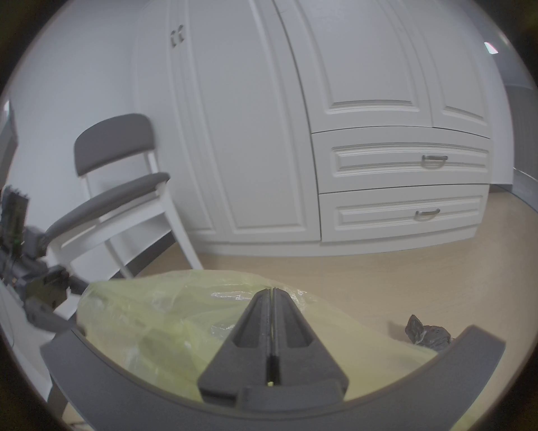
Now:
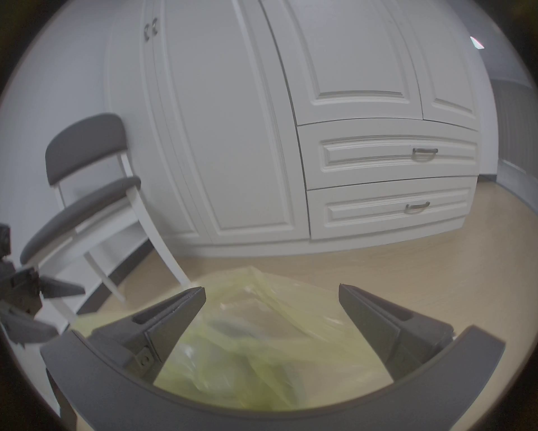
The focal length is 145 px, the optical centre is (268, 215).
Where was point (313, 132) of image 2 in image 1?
[326, 139]
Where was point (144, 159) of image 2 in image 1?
[169, 159]
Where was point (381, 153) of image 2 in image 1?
[390, 160]
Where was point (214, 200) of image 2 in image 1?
[233, 199]
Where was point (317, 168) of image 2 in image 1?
[329, 173]
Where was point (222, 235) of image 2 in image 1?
[237, 233]
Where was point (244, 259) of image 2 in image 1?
[257, 258]
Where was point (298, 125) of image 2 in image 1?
[312, 132]
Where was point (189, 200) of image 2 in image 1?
[209, 199]
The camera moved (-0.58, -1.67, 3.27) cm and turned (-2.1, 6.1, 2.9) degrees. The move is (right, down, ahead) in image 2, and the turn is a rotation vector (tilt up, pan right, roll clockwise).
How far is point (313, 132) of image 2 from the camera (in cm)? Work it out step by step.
Match in image 1: (326, 139)
Lens distortion: too large to triangulate
Depth ≈ 33.9 cm
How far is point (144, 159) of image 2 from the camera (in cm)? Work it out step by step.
Match in image 1: (169, 159)
Lens distortion: too large to triangulate
Depth ≈ 44.6 cm
